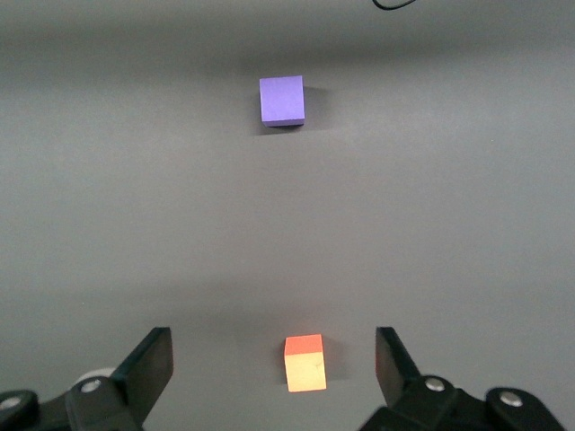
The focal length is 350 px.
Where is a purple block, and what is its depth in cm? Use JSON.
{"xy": [280, 93], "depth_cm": 49.5}
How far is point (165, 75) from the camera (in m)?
0.554
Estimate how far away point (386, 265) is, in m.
0.575
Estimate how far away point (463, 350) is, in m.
0.586
